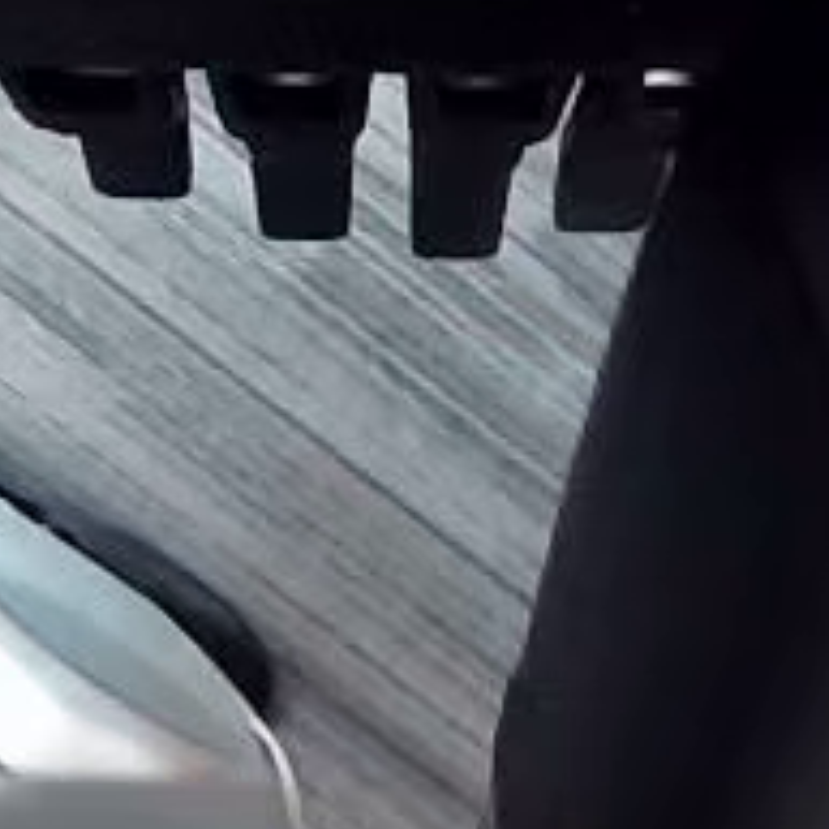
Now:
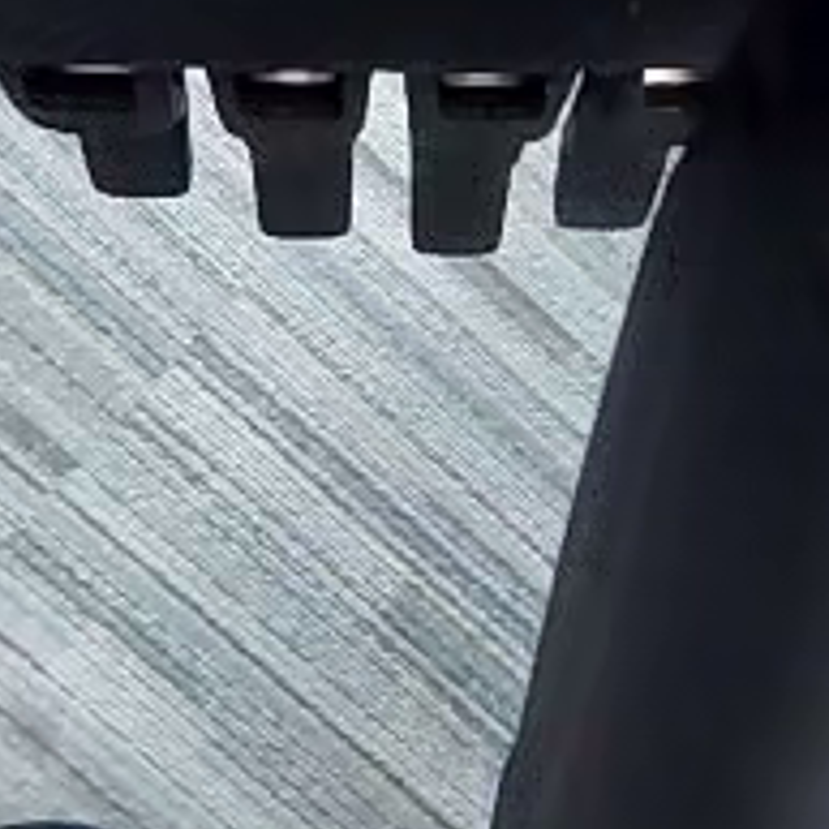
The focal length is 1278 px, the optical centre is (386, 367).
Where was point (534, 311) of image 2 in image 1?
out of view
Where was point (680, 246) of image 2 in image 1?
on the gripper
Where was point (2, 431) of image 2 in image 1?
out of view
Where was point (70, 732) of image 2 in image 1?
out of view
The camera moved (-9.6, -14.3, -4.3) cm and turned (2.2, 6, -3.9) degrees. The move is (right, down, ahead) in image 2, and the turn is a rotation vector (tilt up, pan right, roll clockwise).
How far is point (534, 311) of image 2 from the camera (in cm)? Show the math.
Same point in image 1: out of view, so can't triangulate
Depth by eye ≈ 66.2 cm
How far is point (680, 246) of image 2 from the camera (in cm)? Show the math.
Same point in image 1: it moves with the camera, so can't triangulate
Depth by eye ≈ 6.2 cm
